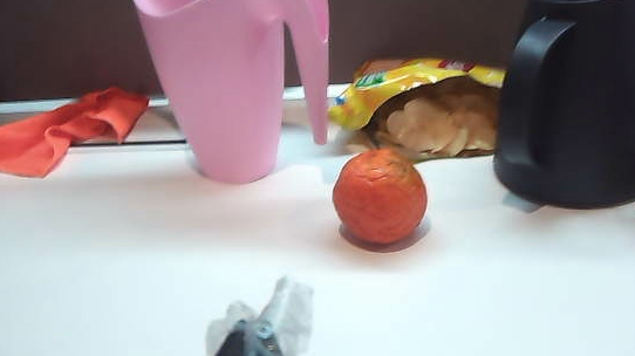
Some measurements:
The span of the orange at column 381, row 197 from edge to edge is 7 cm.
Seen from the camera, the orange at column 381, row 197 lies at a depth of 40 cm.
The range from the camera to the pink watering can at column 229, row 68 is 48 cm.
